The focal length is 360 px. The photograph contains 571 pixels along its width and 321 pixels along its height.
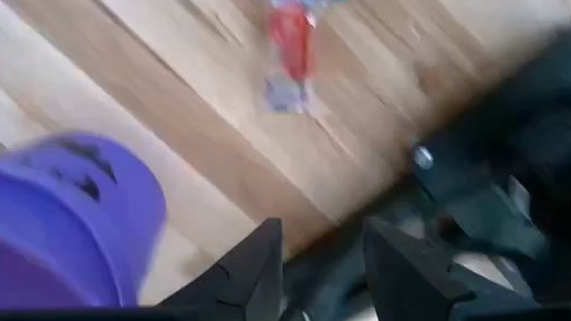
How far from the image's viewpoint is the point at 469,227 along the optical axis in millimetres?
231

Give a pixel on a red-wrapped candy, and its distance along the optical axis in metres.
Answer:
(289, 40), 0.211 metres

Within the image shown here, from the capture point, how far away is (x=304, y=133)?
0.785ft

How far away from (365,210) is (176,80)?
156 mm

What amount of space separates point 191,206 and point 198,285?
214mm

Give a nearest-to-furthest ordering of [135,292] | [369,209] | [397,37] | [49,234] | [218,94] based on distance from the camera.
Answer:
[49,234] → [135,292] → [397,37] → [218,94] → [369,209]

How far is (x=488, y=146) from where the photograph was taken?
8.14 inches

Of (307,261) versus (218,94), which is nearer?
(218,94)

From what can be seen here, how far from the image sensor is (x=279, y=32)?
0.21 metres

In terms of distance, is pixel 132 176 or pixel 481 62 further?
pixel 132 176

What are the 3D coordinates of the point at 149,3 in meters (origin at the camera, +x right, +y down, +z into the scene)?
(-0.078, -0.090, 0.211)

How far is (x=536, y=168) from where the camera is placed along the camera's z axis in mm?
168

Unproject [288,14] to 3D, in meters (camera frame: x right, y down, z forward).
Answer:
(0.002, -0.083, 0.206)

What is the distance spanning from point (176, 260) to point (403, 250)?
0.835 ft

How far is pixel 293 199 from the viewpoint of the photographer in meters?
0.26

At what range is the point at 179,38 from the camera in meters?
0.22

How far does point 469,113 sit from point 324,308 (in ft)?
0.48

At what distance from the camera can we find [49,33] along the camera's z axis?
0.22 m
